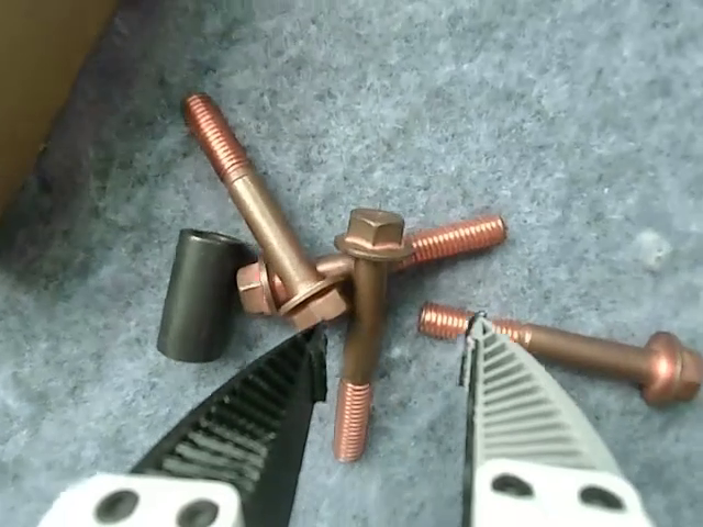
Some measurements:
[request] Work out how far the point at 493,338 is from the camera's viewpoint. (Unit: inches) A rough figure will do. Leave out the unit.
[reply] 5
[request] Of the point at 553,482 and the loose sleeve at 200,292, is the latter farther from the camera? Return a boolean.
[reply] true
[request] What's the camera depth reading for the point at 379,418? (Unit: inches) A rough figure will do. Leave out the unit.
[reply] 6
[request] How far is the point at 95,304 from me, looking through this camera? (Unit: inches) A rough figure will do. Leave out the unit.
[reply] 6
